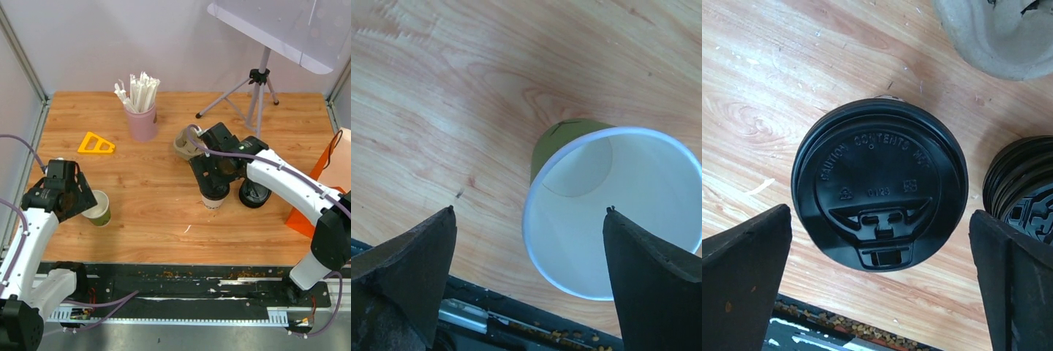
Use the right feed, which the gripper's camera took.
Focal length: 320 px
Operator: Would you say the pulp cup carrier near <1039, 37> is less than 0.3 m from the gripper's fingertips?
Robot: yes
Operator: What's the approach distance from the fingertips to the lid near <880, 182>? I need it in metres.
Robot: 0.010 m
